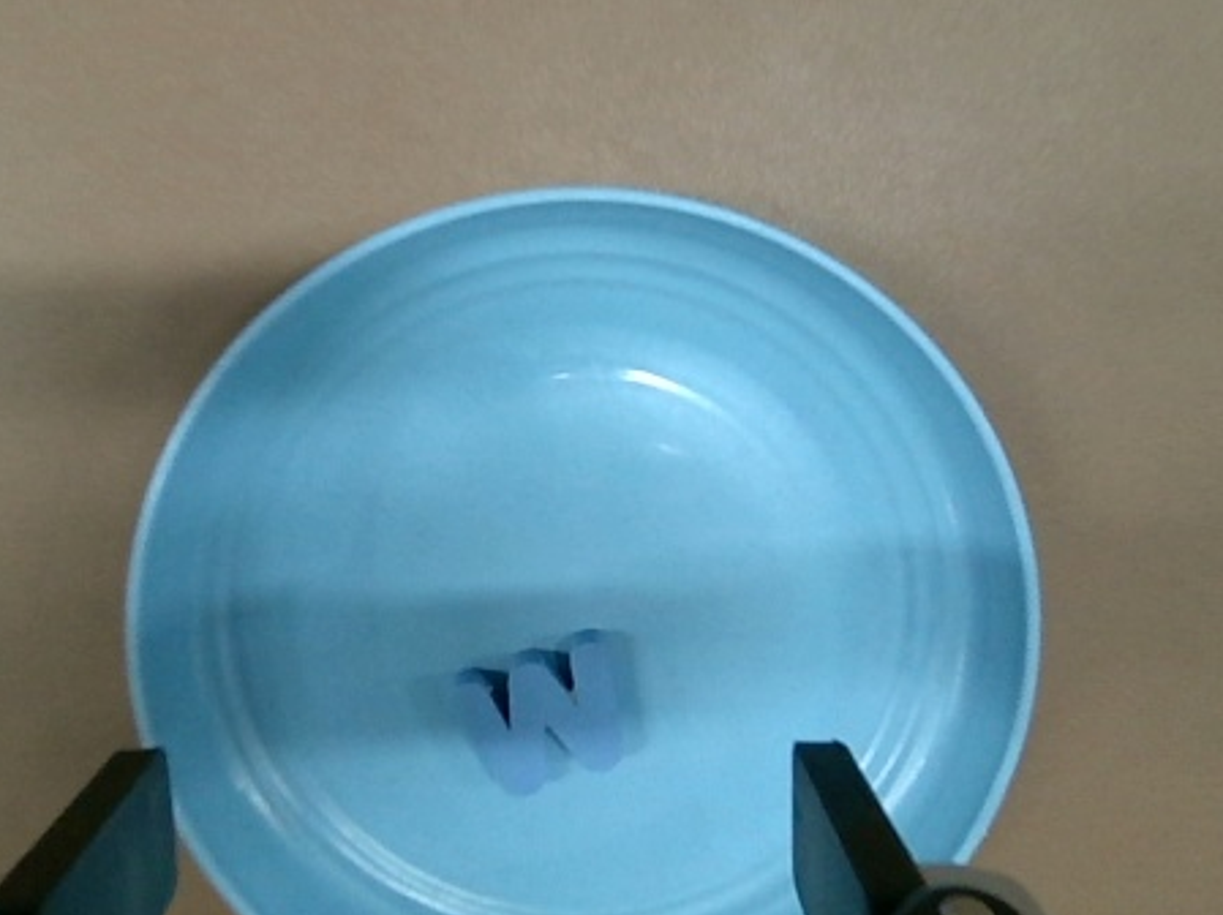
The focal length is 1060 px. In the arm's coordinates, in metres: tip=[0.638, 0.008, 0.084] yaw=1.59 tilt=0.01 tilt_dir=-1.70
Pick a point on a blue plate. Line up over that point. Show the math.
Blue plate: pixel (586, 499)
Where the gripper would land: (508, 591)
Gap right in the image ≈ 0.018 m
Gap up in the image ≈ 0.022 m
Image right, in the arm's axes = (cos(yaw), sin(yaw)) = (cos(1.59), sin(1.59)) = (-0.019, 1.000)
Image up, in the arm's axes = (-sin(yaw), cos(yaw)) = (-1.000, -0.019)
Move = gap right × image right + gap up × image up = 0.018 × (-0.019, 1.000) + 0.022 × (-1.000, -0.019) = (-0.022, 0.018) m
New position = tip + move = (0.638, 0.008) + (-0.022, 0.018) = (0.616, 0.026) m
Distance to move = √((-0.022)² + 0.018²) = 0.028 m
Lined up already (within 0.02 m)? 0.028 ≥ 0.02, so no
